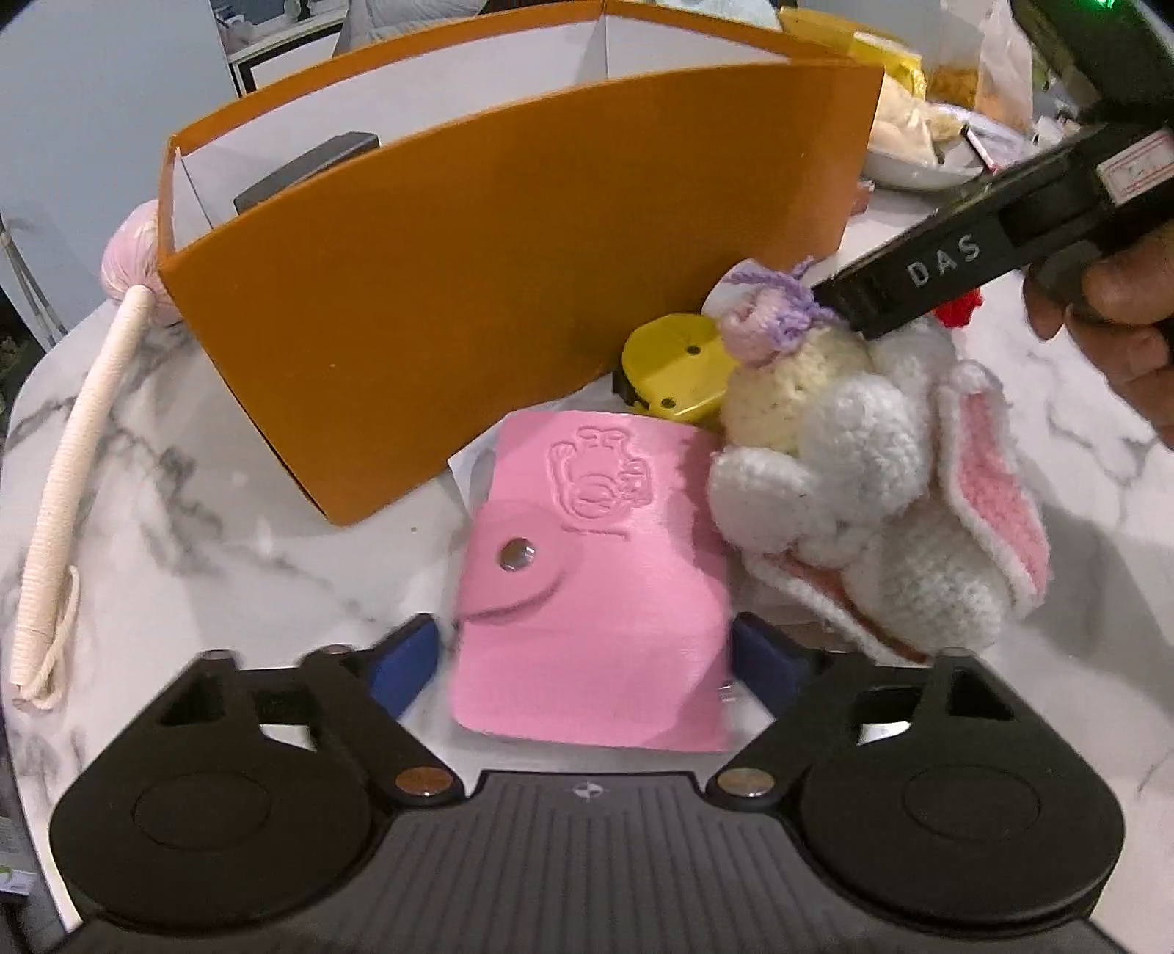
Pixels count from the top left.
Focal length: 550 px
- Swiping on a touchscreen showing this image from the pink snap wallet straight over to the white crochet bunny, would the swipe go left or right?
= right
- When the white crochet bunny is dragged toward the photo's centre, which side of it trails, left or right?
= right
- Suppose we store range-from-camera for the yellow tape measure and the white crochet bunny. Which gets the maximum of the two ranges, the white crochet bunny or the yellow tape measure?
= the yellow tape measure
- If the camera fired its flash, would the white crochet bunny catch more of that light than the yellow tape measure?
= yes
